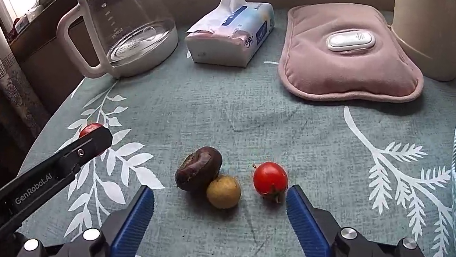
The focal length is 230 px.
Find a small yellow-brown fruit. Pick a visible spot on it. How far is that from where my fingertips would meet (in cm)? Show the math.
Where the fingertips would meet: at (220, 193), depth ≈ 12.9 cm
Small yellow-brown fruit: at (223, 191), depth ≈ 16.1 cm
Ahead = object depth - fingertip depth = 16.1 - 12.9 = 3.2 cm
Right of the fingertips ≈ 0.3 cm
Down from the fingertips ≈ 0.8 cm
Straight-line distance = √(ahead² + right² + down²) = √(3.2² + 0.3² + 0.8²) = 3.3 cm
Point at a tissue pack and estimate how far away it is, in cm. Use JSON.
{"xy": [231, 31], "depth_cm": 27.2}
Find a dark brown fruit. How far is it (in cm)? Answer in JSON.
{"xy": [197, 169], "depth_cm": 17.1}
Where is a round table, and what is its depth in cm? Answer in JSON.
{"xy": [257, 118], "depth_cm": 21.9}
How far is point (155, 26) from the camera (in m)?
0.348
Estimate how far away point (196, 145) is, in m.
0.224
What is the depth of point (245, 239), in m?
0.152
